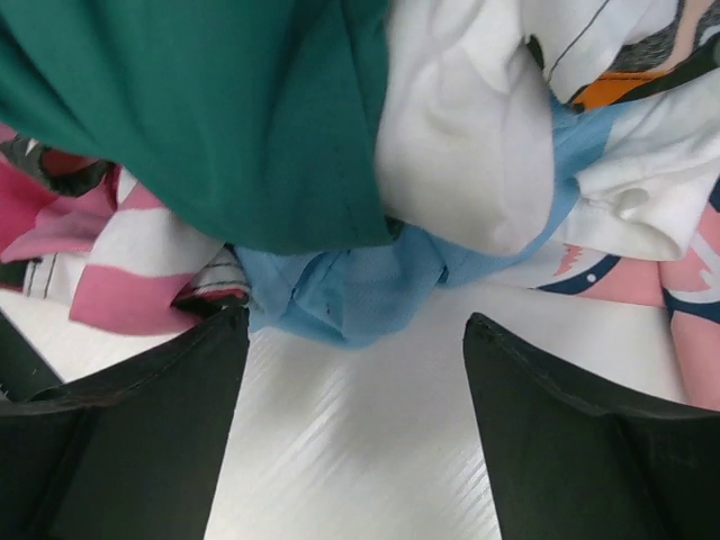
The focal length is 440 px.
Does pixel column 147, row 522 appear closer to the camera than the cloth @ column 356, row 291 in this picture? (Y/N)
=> Y
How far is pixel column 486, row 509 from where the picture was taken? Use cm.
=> 17.4 centimeters
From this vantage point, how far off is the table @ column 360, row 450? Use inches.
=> 7.1 inches
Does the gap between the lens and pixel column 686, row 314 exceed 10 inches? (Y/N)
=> N
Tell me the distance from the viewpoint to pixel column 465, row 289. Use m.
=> 0.184 meters
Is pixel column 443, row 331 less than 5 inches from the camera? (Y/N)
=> N
